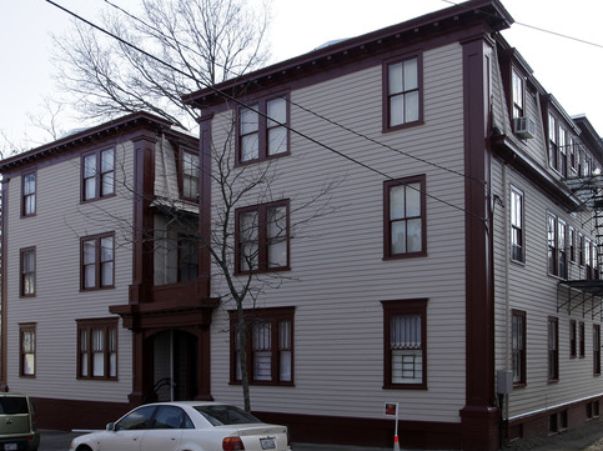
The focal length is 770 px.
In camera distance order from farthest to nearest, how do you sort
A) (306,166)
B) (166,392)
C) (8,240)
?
1. (8,240)
2. (166,392)
3. (306,166)

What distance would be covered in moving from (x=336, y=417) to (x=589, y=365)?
37.3 feet

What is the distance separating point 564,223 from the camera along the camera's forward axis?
23.8m

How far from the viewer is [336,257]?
19.2m

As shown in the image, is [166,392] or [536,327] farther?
[166,392]

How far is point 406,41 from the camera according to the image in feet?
60.2

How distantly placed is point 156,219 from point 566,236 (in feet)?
41.9

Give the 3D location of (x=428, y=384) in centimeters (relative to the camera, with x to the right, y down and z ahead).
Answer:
(281, 350, 1713)

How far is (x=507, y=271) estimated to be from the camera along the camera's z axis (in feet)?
59.2

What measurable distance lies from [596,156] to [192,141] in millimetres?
15060

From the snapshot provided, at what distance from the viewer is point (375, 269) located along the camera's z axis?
18.4m

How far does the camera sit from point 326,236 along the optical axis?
63.9 ft

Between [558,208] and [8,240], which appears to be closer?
[558,208]

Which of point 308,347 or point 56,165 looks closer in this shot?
point 308,347

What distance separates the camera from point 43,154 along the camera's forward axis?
2790 cm

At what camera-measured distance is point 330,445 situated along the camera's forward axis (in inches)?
729

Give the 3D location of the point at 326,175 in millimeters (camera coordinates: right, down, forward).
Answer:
(633, -1270, 19638)

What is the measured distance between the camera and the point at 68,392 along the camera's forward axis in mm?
26066

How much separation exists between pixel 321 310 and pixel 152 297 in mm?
6890

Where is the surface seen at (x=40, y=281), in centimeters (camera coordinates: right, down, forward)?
(-947, 204, 2773)

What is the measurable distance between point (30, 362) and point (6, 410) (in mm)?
11167

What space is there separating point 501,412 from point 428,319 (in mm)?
2496

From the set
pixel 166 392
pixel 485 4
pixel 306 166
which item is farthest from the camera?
pixel 166 392
